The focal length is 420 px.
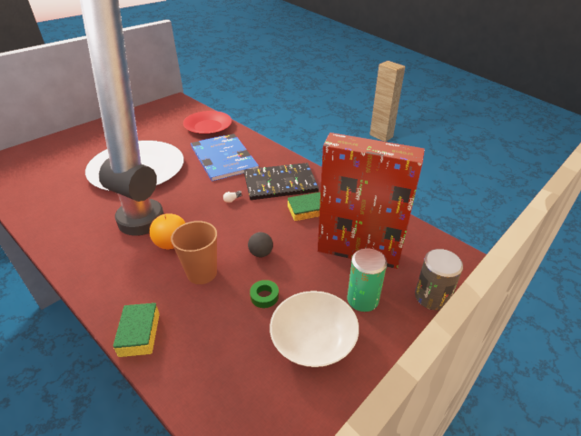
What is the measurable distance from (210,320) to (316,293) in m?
0.213

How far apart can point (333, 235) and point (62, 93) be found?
3.277 ft

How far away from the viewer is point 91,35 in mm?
778

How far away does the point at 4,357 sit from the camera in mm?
1500

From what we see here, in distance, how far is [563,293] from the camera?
5.463 ft

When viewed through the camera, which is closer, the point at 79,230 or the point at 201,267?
the point at 201,267

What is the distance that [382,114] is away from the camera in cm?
253.2

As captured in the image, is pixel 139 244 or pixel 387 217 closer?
pixel 387 217

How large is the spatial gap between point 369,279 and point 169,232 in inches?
17.63

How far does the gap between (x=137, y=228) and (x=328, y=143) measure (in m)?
0.499

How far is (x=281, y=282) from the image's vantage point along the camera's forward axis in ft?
2.932

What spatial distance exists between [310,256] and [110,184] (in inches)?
18.40

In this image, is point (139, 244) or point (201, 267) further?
point (139, 244)

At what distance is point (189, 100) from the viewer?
1575 millimetres

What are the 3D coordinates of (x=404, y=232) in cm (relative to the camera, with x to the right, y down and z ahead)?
(23.8, 3.0, 84.8)

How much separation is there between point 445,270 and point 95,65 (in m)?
0.760

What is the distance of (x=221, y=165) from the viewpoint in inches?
47.86

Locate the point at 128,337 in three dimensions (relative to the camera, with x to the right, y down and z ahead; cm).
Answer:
(-28.4, 21.1, 75.8)

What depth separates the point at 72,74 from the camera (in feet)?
4.387

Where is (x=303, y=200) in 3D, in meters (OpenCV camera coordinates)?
(0.036, -0.045, 1.069)

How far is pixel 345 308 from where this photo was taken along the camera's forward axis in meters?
0.797
